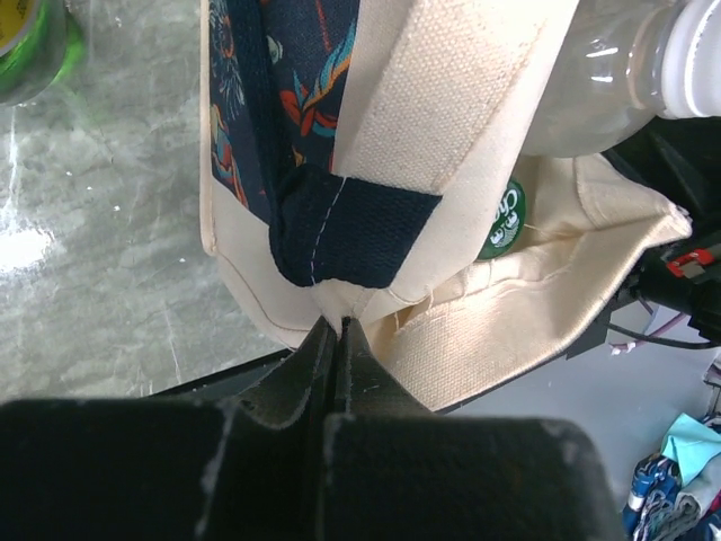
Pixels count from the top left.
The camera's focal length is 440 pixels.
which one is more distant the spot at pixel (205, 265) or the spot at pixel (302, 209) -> the spot at pixel (205, 265)
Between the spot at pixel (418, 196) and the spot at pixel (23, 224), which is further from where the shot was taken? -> the spot at pixel (23, 224)
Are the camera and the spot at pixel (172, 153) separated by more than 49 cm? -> no
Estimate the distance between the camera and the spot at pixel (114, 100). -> 21.5 cm
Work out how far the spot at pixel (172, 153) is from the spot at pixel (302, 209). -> 15.5 cm
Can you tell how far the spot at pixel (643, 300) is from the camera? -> 50.5 cm
